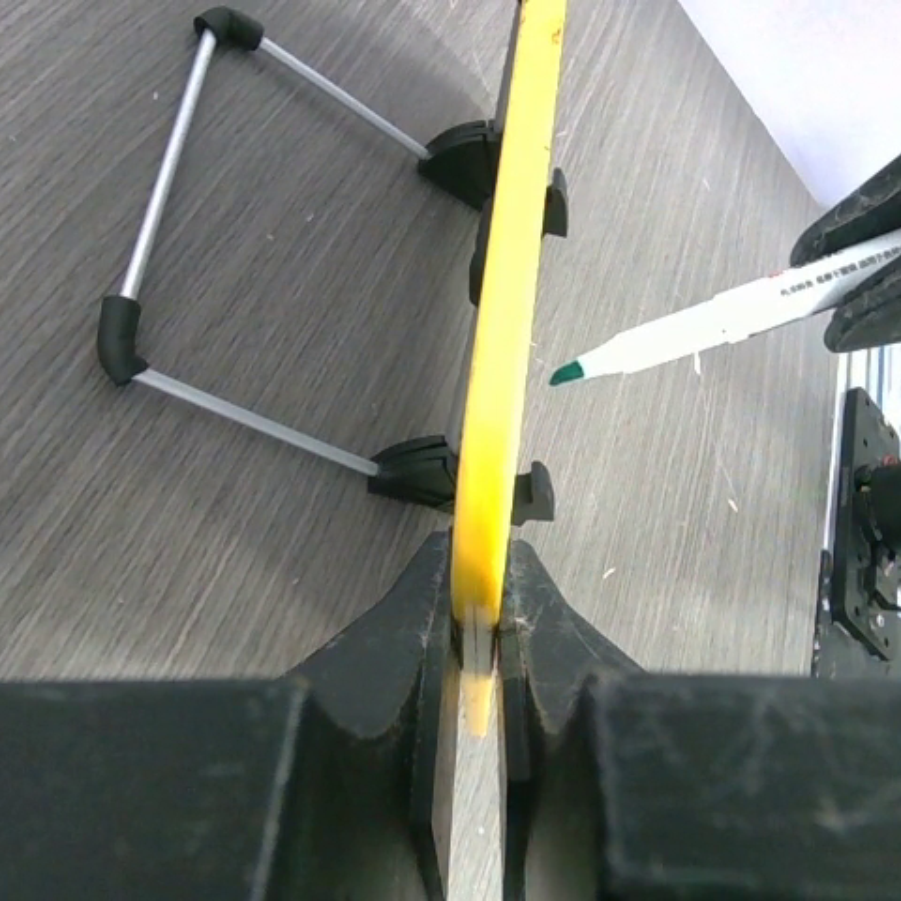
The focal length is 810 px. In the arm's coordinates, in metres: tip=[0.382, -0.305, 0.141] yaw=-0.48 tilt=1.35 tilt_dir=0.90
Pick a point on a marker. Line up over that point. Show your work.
Marker: pixel (800, 291)
Where the gripper would land: (205, 645)
Gap right in the picture ≈ 0.035 m
Gap up in the picture ≈ 0.045 m
Picture right, in the arm's axes = (cos(yaw), sin(yaw)) = (cos(-0.48), sin(-0.48)) = (0.887, -0.462)
Picture up, in the arm's axes = (-sin(yaw), cos(yaw)) = (0.462, 0.887)
Move = gap right * picture right + gap up * picture up = 0.035 * (0.887, -0.462) + 0.045 * (0.462, 0.887) = (0.052, 0.024) m
New position = tip + move = (0.382, -0.305) + (0.052, 0.024) = (0.434, -0.281) m
Distance to move = sqrt(0.052^2 + 0.024^2) = 0.057 m
Lined up before moving (within 0.02 m)? 0.057 >= 0.02, so no
